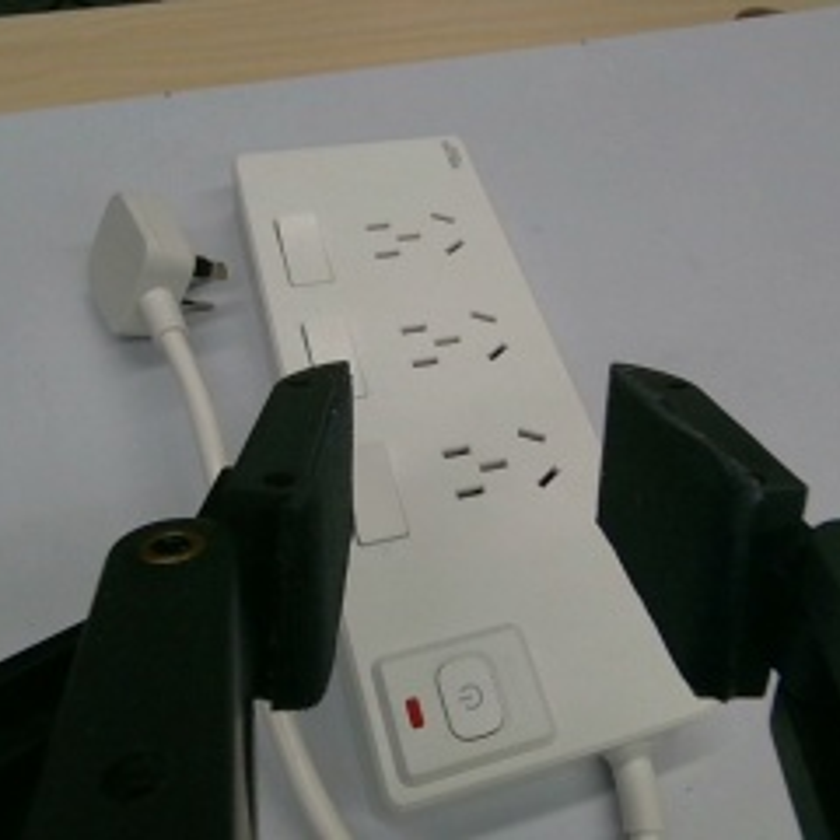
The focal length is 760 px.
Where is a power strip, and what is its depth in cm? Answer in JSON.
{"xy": [512, 677], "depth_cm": 18.2}
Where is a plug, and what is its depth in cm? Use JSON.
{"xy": [145, 257], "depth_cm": 22.3}
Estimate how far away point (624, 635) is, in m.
0.192
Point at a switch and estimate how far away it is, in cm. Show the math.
Pixel: (467, 677)
Opposite edges: (460, 660), (483, 738)
Apparent size = sqrt((483 - 460)**2 + (738 - 660)**2) = 81 px
True size ~ 1.8 cm
Distance from the camera = focal length * true size / apparent size = 760 * 1.8 / 81 = 16.9 cm
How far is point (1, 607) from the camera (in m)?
0.201
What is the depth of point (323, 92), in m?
0.326
